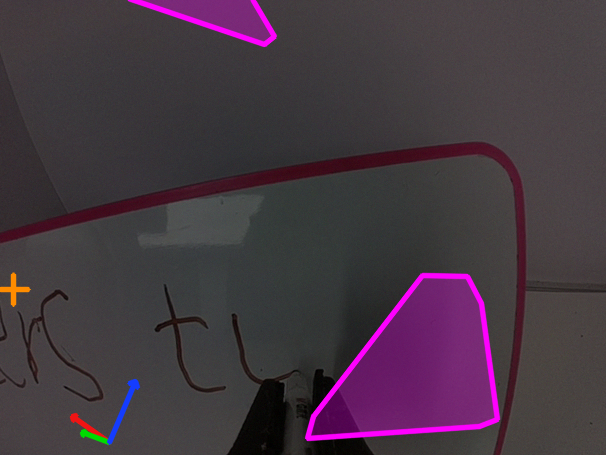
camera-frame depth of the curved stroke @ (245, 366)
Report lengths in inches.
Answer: The camera is 5.0 inches from the curved stroke @ (245, 366).
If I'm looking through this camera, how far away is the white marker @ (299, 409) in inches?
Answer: Roughly 3.0 inches.
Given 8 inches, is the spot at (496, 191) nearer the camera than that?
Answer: yep
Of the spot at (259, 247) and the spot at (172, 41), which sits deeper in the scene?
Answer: I think the spot at (172, 41).
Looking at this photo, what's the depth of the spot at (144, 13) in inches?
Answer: Roughly 12.7 inches.
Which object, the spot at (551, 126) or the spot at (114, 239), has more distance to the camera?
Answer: The spot at (551, 126) is further away.
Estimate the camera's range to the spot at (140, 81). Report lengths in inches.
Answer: 15.5 inches, roughly.
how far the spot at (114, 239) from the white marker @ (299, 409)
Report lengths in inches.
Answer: approx 4.1 inches
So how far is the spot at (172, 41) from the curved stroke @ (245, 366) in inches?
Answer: 15.0 inches or so.
